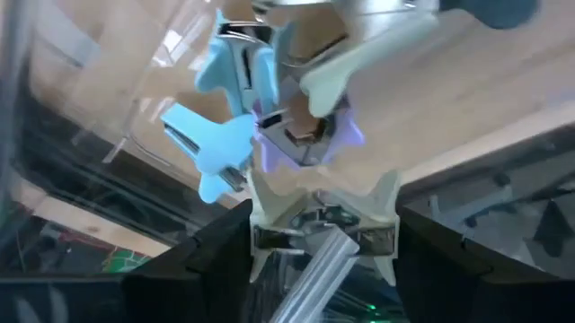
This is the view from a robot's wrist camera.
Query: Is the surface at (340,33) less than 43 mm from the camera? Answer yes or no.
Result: no
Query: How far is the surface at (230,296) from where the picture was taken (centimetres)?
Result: 7.1 cm
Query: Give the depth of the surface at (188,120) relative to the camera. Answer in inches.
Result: 5.5 in
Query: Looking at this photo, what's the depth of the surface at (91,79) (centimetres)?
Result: 15.5 cm
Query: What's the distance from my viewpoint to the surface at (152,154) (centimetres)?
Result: 19.9 cm
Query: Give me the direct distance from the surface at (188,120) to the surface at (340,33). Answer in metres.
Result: 0.084 m
